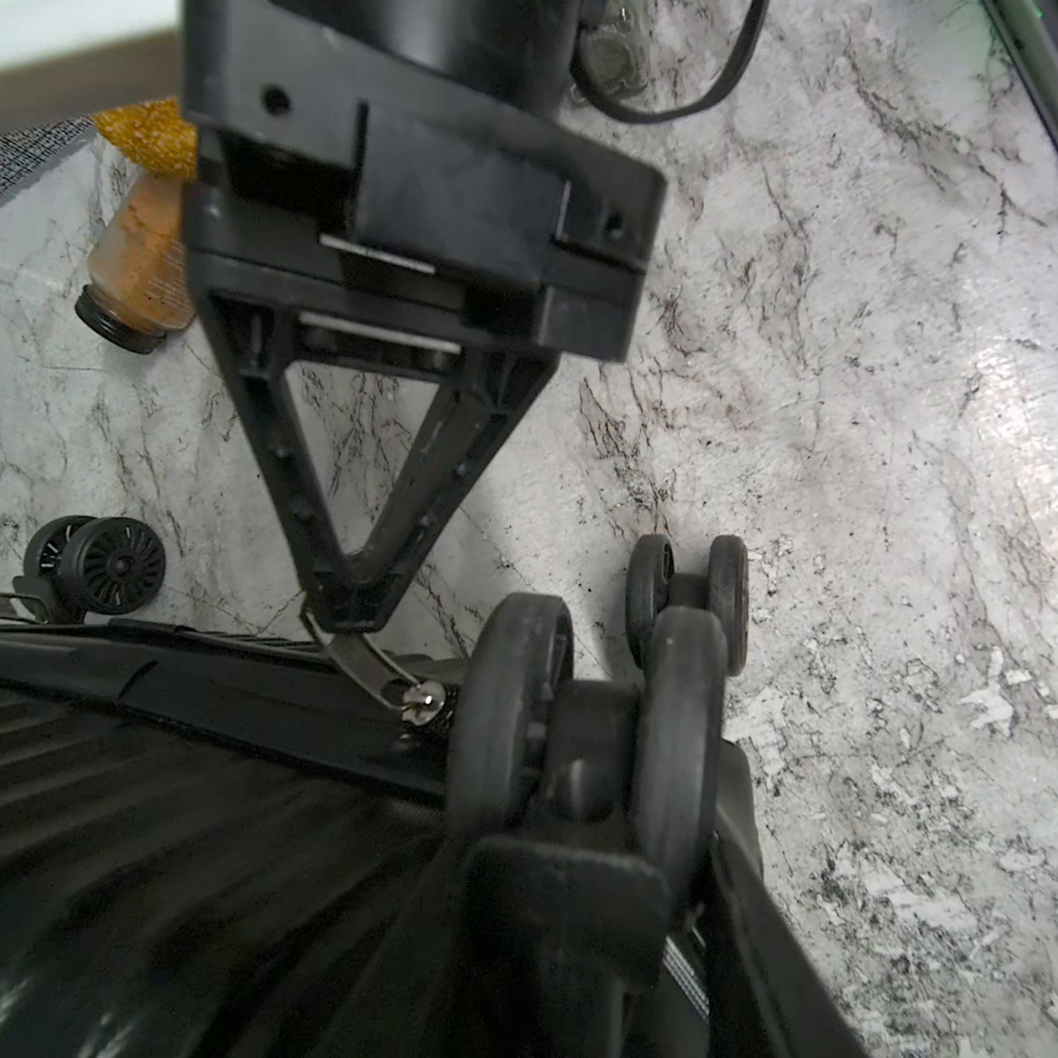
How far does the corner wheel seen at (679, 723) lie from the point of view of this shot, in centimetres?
I'd say 8.7 cm.
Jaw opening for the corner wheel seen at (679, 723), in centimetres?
Probably around 1.1 cm.
